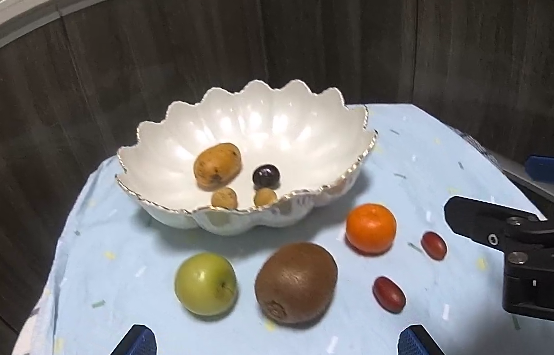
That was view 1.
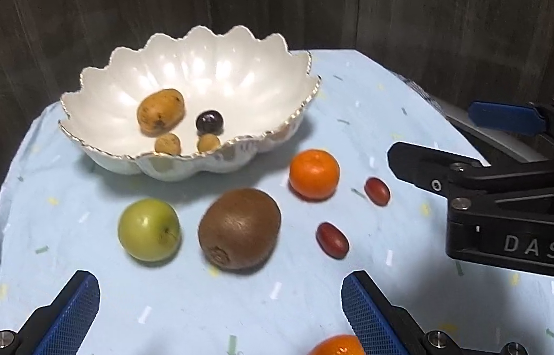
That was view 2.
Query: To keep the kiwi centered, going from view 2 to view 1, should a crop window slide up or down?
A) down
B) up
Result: A)
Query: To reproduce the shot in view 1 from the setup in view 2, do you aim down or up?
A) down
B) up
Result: B)
